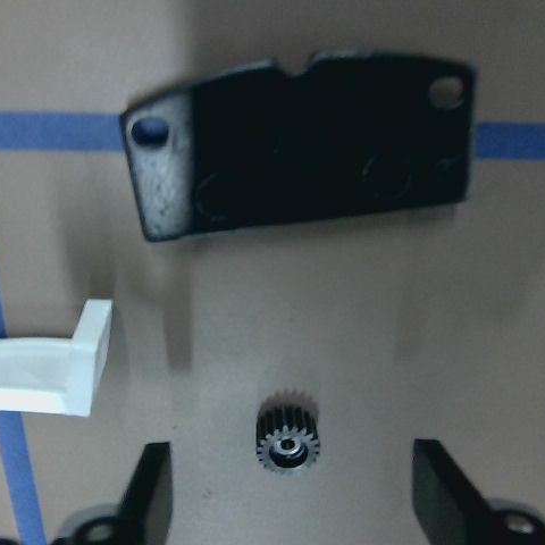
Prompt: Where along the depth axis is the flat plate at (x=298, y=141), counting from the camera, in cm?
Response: Close to 13.4 centimetres.

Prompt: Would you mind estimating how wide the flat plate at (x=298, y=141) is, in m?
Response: I'd say 0.037 metres.

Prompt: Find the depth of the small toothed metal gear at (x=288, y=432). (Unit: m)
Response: Estimated at 0.174 metres.

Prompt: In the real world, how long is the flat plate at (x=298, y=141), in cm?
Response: It comes to about 8.8 centimetres.

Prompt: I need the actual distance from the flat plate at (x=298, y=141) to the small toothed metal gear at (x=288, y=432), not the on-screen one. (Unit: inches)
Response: Estimated: 3.7 inches.

